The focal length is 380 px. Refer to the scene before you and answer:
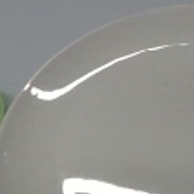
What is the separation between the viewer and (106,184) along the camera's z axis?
19.7 cm

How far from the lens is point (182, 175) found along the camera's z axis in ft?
0.624

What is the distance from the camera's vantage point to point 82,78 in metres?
0.246

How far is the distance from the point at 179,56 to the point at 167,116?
48mm

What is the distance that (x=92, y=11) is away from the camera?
31.0 cm

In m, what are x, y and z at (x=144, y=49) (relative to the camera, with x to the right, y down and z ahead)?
(0.032, -0.032, 0.253)

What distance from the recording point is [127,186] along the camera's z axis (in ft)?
0.633

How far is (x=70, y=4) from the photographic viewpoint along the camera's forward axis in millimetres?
325

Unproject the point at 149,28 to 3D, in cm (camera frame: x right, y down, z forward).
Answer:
(3.5, -4.6, 25.5)

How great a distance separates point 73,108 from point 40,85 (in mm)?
26

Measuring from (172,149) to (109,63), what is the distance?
7.8 centimetres

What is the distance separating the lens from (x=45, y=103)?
234mm

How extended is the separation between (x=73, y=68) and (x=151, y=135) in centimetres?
7.2

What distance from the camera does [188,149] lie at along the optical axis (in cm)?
20.0

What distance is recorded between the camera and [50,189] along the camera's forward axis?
0.200 meters

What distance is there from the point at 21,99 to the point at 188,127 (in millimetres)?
101

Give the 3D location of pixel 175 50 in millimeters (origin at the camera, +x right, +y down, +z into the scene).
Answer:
(51, -30, 247)

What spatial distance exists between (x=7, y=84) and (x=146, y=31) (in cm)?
10.6
